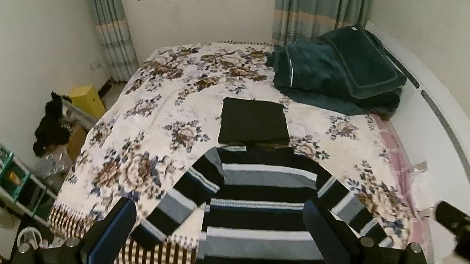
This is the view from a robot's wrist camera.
Take the folded dark garment near 254,121 as the reference point: in the frame, is the striped sweater near 258,214 up or down from it?
Options: down | up
Answer:
down
Based on the image, is the folded dark garment near 254,121 less than 50 cm across?
Options: Yes | No
Answer:
Yes
